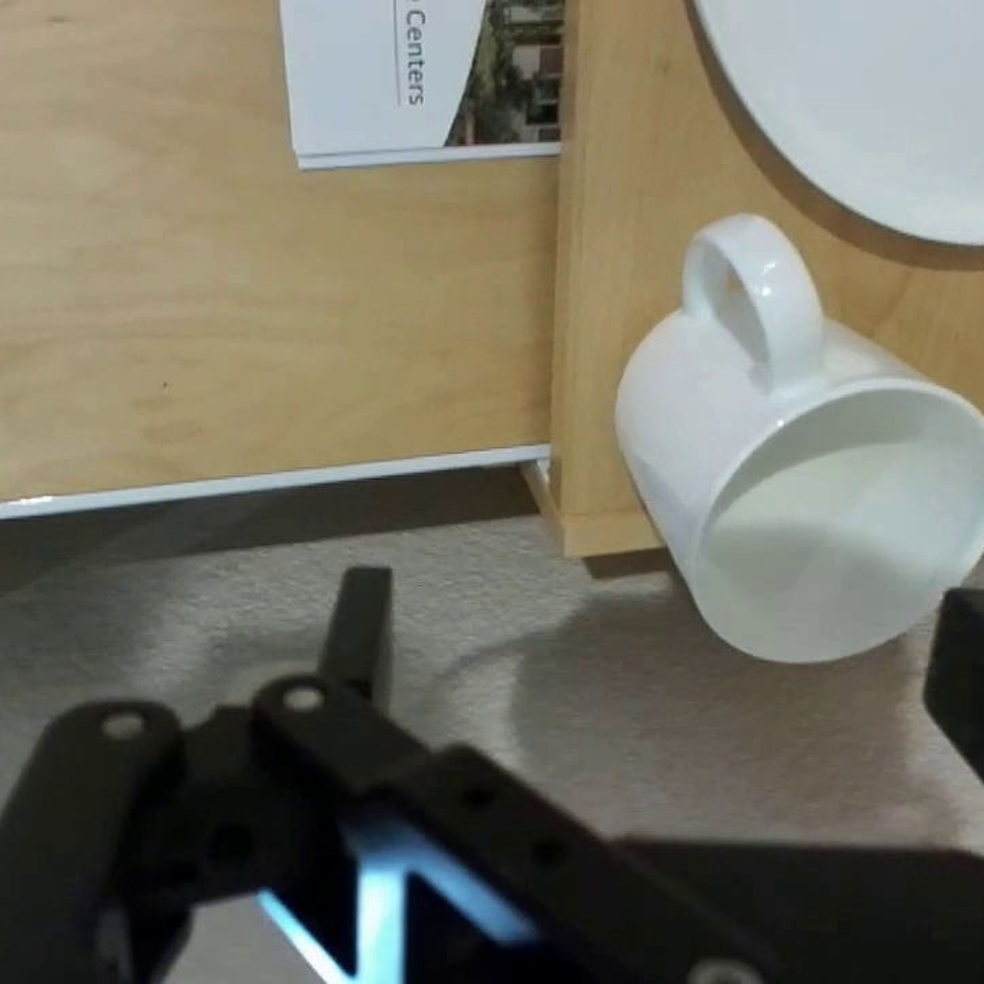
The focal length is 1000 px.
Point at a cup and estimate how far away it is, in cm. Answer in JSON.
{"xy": [815, 462], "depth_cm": 31.2}
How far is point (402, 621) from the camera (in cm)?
51.4
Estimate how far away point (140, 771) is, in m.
0.099
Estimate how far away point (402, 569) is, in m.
0.544
